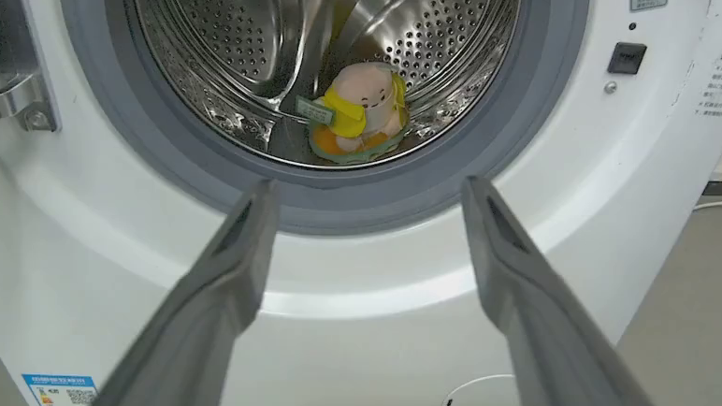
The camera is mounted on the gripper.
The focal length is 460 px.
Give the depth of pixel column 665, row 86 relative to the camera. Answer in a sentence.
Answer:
The scene depth at pixel column 665, row 86 is 12.8 inches.
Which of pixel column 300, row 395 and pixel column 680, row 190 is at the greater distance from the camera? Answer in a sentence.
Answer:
Out of pixel column 300, row 395 and pixel column 680, row 190, the one further from the camera is pixel column 300, row 395.
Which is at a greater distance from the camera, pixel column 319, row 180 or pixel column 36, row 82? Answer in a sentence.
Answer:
Between pixel column 36, row 82 and pixel column 319, row 180, the one that lies farther from the camera is pixel column 319, row 180.
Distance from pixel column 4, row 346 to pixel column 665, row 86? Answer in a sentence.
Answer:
Measured in 3D, the distance from pixel column 665, row 86 to pixel column 4, row 346 is 24.4 inches.
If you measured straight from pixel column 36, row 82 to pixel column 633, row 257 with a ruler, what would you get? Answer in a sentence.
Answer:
In the real scene, pixel column 36, row 82 and pixel column 633, row 257 are separated by 19.4 inches, point to point.
